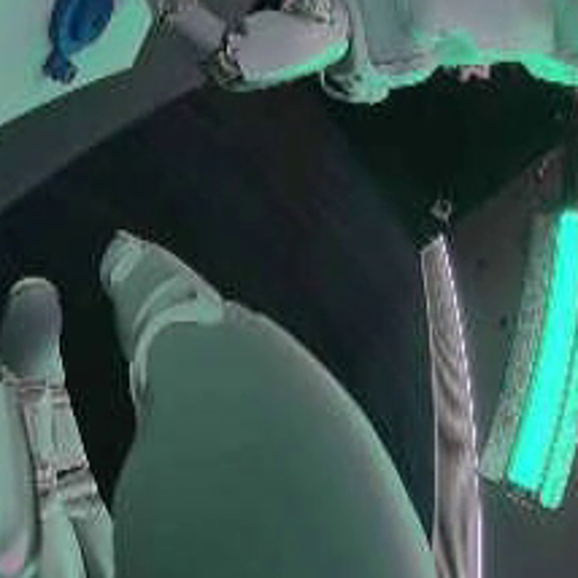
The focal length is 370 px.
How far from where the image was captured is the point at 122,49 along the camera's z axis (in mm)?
343

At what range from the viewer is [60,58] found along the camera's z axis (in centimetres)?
22.6

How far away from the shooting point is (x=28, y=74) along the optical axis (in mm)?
211

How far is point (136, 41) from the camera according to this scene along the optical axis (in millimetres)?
363
